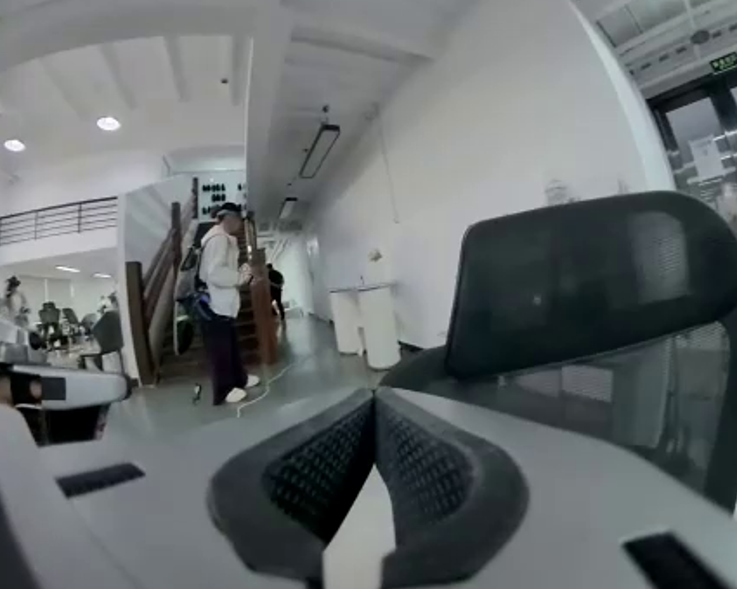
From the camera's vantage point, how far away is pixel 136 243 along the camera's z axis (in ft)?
7.207

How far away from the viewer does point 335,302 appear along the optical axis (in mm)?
2618

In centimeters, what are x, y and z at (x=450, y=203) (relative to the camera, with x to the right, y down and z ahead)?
(55.3, -60.8, 164.1)

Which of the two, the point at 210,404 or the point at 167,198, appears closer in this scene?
the point at 210,404

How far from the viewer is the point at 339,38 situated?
1.326m

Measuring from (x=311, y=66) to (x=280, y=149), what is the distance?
1.301 meters

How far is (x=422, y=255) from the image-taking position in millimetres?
1996

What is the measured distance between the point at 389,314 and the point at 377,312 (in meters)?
0.108

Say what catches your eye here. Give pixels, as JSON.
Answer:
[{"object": "person", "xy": [226, 298]}]

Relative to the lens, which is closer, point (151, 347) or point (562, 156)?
point (562, 156)

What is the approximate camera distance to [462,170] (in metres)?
1.479

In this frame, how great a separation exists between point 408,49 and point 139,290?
3.020 m

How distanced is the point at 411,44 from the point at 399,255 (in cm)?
166.2

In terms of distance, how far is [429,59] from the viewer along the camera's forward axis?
1.446 m

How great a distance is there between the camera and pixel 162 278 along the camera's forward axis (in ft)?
9.107

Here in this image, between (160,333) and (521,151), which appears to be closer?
(521,151)

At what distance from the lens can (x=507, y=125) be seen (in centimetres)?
111.9

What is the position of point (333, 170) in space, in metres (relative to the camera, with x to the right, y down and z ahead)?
(-0.475, -1.658, 3.236)
